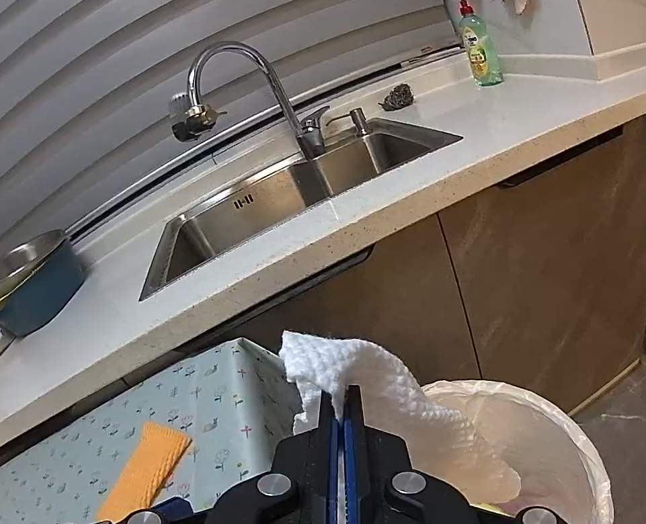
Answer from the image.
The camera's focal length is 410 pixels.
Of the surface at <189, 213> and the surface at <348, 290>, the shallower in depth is the surface at <348, 290>.
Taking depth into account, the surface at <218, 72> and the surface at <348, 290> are seventy-two centimetres apart.
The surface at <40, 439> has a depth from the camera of fifty-three centimetres.
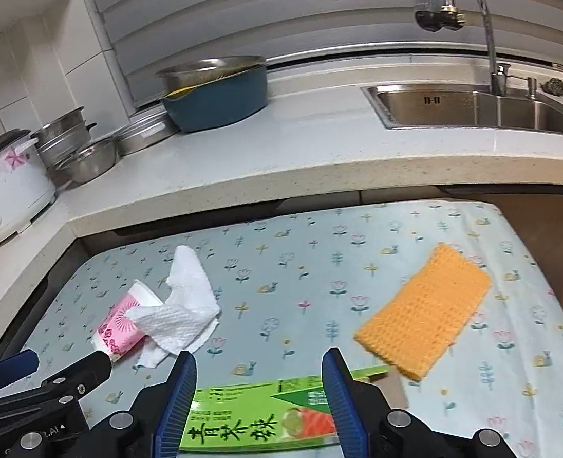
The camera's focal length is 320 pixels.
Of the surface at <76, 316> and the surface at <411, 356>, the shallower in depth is the surface at <411, 356>.
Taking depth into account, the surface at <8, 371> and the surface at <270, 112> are seventy centimetres apart.
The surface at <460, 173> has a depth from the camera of thirty-six centimetres.
